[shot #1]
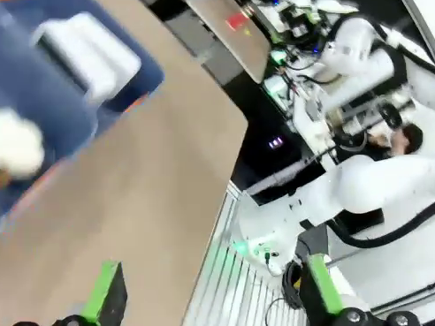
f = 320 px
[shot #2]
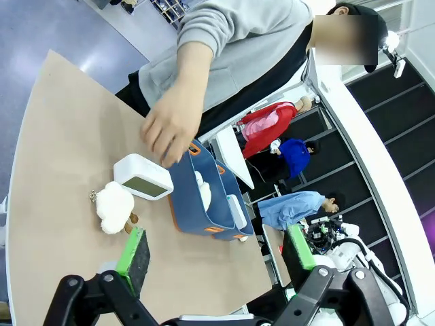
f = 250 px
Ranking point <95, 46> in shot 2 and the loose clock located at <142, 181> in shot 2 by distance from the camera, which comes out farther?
Point <95, 46> in shot 2.
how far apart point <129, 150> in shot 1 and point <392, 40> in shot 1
~66.3cm.
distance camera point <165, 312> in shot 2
~42.4cm.
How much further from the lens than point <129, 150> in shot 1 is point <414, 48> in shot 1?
~17.5cm.
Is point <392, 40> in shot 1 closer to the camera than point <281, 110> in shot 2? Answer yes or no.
Yes.
